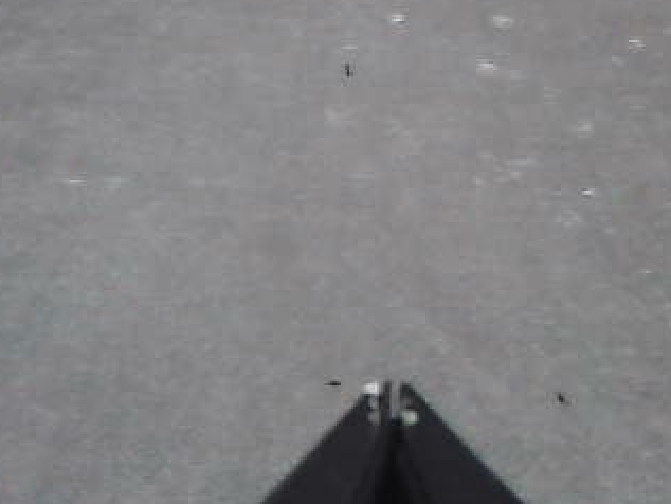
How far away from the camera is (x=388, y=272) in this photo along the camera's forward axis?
36.1 cm

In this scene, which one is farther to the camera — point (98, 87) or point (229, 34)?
point (229, 34)

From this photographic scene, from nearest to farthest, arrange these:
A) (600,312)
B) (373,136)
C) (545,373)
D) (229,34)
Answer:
(545,373)
(600,312)
(373,136)
(229,34)

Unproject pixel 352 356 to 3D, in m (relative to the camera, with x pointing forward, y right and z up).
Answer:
(0.321, 0.006, -0.035)

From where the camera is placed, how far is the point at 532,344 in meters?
0.33

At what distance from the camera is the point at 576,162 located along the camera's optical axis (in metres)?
0.43

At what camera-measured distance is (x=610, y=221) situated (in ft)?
1.29

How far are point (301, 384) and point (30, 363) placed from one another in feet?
0.29

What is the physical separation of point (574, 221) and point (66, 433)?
0.21 m

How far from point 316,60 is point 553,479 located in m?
0.30

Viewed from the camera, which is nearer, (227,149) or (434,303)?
(434,303)

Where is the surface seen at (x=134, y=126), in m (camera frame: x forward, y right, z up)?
(0.451, -0.093, 0.059)

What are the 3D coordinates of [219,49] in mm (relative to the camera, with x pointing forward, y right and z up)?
(525, -63, 110)

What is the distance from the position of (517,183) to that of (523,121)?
6.0 centimetres

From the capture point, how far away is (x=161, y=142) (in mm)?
438

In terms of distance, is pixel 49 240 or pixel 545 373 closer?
pixel 545 373

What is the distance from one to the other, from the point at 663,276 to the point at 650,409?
76 mm

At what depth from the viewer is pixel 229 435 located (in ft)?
0.96

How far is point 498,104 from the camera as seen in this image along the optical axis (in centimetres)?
47.9

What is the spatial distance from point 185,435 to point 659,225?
0.21 metres

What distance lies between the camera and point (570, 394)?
1.009ft

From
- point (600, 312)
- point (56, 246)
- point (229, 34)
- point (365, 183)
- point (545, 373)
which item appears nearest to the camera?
point (545, 373)

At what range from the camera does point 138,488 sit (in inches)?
10.81
